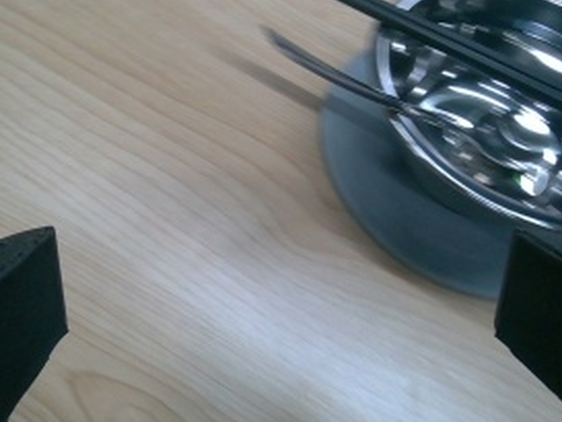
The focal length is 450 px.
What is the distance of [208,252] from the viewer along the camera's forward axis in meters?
0.19

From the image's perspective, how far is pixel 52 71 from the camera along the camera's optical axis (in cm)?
22.0

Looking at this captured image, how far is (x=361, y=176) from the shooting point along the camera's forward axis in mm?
214

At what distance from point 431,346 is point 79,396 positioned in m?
0.14

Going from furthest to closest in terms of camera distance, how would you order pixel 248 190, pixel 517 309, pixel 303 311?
pixel 248 190 → pixel 303 311 → pixel 517 309

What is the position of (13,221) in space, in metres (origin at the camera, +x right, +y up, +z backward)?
(-0.114, -0.004, -0.179)

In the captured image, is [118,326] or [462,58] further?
[462,58]

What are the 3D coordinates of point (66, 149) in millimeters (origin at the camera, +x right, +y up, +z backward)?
(-100, 29, -200)

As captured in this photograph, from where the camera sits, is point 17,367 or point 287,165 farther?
point 287,165

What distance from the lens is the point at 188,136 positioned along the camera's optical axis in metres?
0.21

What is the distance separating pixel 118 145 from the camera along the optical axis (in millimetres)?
205

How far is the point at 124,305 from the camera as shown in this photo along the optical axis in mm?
171

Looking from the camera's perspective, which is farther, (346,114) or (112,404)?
(346,114)

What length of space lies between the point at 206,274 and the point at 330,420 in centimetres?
7.2

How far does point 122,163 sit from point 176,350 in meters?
0.09

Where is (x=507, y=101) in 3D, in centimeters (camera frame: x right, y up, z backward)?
(11.4, 5.5, -23.8)

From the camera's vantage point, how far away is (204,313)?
0.574 feet

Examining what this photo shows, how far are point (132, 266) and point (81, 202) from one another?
39 mm

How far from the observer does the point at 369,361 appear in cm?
17.7

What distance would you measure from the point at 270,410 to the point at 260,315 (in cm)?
3.5

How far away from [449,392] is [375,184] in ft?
0.30

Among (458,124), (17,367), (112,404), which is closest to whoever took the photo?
(17,367)

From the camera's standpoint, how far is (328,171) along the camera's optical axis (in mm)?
216
